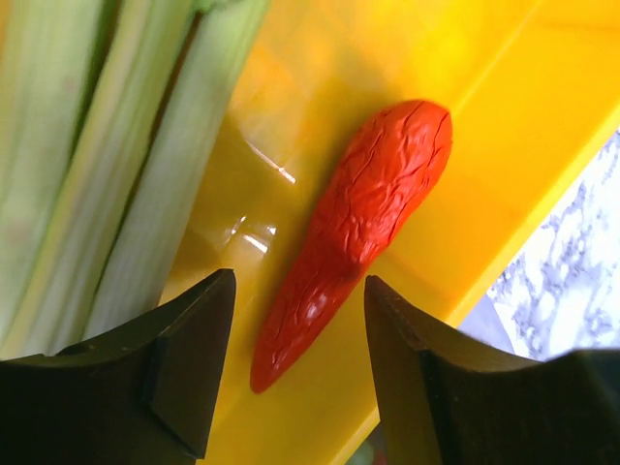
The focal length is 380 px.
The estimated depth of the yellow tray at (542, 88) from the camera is 15.4 centimeters.
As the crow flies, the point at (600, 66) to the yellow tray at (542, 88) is 1.9 centimeters.
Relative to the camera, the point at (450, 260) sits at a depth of 15.0 centimeters.
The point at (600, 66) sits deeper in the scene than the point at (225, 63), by 4.0 centimeters.
